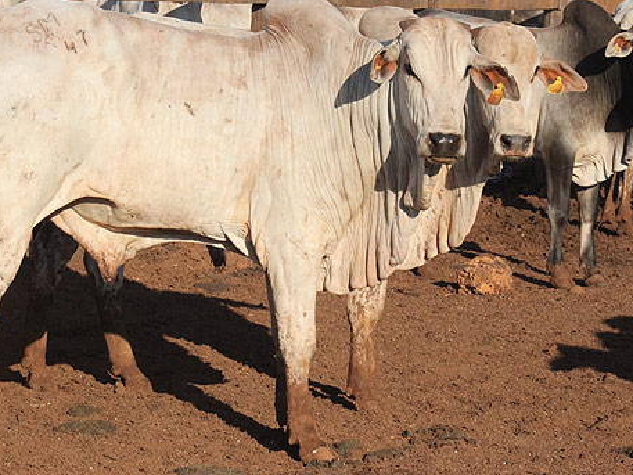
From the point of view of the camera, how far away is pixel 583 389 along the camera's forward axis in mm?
6096

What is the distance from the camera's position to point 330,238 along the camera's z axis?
516 centimetres

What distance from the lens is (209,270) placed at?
8531 millimetres

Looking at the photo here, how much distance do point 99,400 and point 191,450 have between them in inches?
34.7

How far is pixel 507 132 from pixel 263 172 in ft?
4.31

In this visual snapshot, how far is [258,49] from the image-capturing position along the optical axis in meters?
5.26

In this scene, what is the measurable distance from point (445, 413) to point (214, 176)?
1732 mm

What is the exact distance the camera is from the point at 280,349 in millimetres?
5069

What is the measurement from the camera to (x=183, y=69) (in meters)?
5.04

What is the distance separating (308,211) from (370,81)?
2.22ft

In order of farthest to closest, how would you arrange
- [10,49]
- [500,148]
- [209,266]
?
[209,266] > [500,148] > [10,49]

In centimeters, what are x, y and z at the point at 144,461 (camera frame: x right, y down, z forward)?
(-75, 98, 492)

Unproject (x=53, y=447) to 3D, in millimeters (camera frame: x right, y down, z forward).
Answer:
(-1176, 941, 5032)

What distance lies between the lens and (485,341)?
7.03 meters

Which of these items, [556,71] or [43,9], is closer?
[43,9]

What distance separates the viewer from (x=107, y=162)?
16.0 ft

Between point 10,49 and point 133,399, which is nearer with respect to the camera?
point 10,49

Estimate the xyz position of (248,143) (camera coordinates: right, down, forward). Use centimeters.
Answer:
(-31, -42, 506)

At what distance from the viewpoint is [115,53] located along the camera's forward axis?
4.87 meters

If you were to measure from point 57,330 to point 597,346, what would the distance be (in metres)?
3.35

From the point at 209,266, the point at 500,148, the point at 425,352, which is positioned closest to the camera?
the point at 500,148

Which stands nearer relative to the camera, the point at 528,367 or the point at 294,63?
the point at 294,63

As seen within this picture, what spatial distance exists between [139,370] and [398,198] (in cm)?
181
